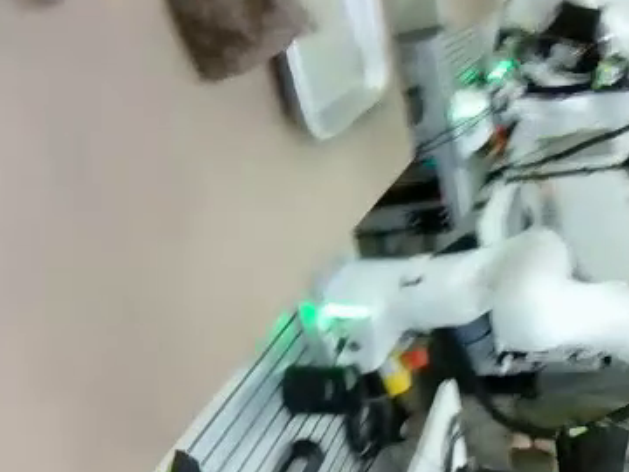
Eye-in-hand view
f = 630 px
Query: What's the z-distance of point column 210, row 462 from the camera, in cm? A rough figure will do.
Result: It's roughly 75 cm from the lens.
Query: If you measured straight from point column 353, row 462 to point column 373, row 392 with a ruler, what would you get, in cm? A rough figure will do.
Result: Straight line: 13 cm.
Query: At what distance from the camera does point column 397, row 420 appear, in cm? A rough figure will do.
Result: Roughly 116 cm.
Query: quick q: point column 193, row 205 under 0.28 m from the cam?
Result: no
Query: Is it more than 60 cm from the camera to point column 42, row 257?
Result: no
